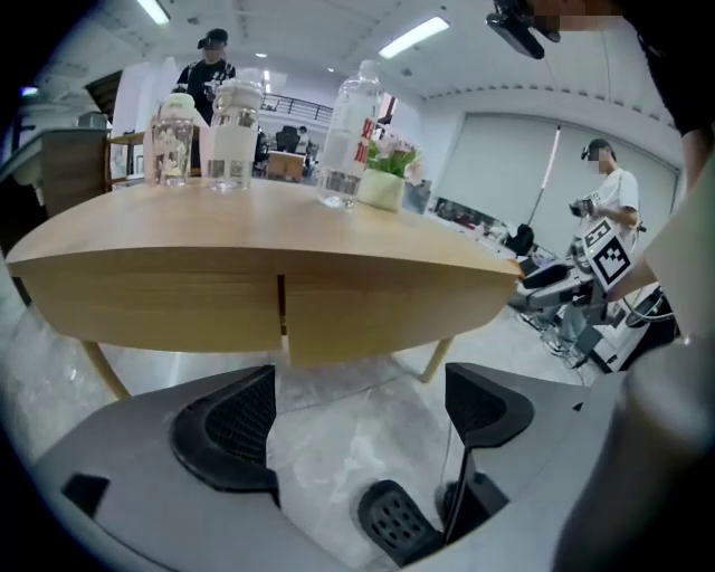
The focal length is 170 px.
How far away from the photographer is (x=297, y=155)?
7.596 feet

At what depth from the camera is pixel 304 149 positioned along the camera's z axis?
409.7cm

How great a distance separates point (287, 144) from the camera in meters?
2.726

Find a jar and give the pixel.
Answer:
[174,139]

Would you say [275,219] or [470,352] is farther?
[470,352]

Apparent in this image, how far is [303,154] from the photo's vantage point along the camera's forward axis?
421.0 cm

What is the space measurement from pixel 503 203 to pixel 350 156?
3000 mm

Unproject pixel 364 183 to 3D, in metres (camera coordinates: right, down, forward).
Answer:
(0.006, -0.219, 0.332)

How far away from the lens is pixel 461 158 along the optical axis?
2.344 m

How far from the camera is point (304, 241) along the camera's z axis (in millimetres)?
93

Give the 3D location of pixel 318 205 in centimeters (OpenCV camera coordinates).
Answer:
(-5.7, -10.7, 20.8)

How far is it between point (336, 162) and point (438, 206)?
11.258 ft

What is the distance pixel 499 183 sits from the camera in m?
1.947

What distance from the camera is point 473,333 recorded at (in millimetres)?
811

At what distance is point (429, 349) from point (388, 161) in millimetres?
664

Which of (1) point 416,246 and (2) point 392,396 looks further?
(2) point 392,396

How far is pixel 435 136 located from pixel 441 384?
4.037 m
